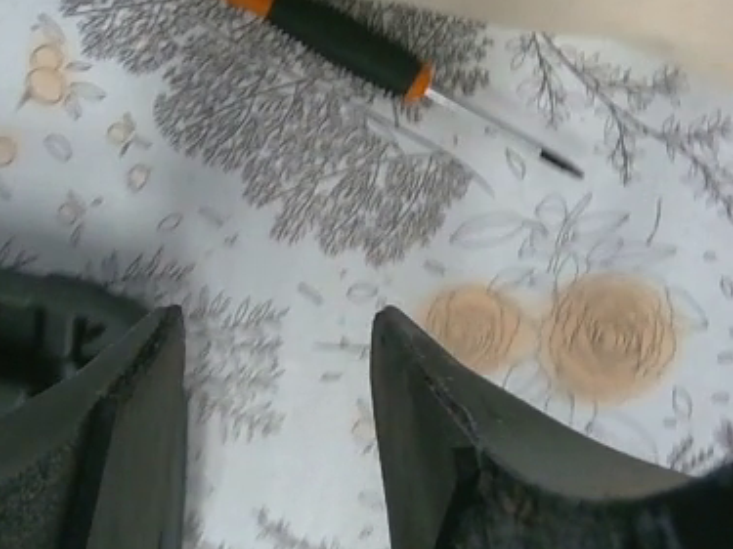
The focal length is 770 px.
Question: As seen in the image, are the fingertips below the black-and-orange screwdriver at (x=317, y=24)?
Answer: Yes

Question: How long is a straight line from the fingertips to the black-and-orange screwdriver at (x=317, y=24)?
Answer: Approx. 8.8 centimeters

